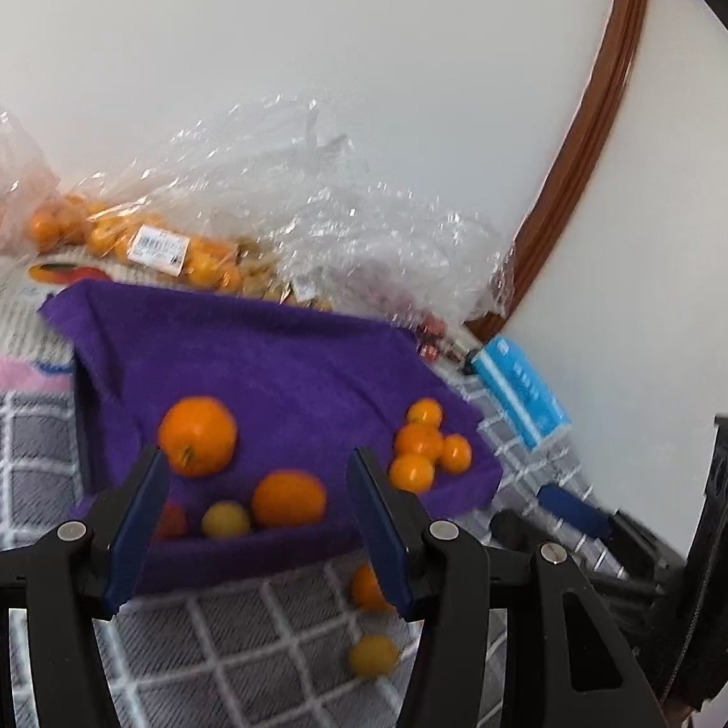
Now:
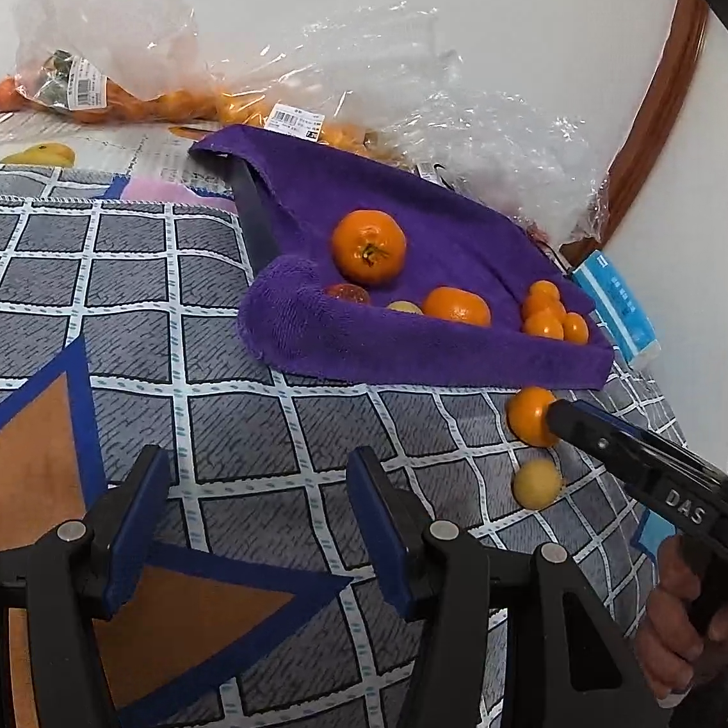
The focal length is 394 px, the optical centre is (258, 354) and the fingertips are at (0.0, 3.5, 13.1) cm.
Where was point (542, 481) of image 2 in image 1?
[384, 650]
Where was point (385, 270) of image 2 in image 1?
[211, 466]
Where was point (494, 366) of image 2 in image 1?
[331, 547]
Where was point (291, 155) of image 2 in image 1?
[136, 311]
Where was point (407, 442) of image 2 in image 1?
[223, 643]
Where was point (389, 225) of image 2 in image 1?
[215, 417]
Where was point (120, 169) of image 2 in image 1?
out of view
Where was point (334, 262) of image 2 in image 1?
[164, 457]
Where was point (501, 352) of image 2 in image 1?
[341, 539]
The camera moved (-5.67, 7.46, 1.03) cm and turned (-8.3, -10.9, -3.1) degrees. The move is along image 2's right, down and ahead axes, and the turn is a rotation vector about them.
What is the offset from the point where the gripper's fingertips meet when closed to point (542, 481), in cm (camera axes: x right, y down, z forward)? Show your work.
Same point in image 1: (384, 650)
Lens distortion: too large to triangulate
Depth by eye ~ 14.3 cm
Right of the camera ~ 13.4 cm
Down from the camera ~ 6.0 cm
Offset = (right, down, depth) - fingertips = (13.4, 6.0, 14.3) - (0.0, 3.5, 13.1) = (13.4, 2.5, 1.2) cm
If I closed now, would that point be between the fingertips? no
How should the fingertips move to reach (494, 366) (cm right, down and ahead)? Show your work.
Same point in image 1: (331, 547)
Lens distortion: too large to triangulate
Depth by eye ~ 18.9 cm
Right of the camera ~ 13.0 cm
Down from the camera ~ 0.7 cm
Offset = (right, down, depth) - fingertips = (13.0, 0.7, 18.9) - (0.0, 3.5, 13.1) = (13.0, -2.8, 5.8) cm
If I closed now, would that point be between the fingertips? no
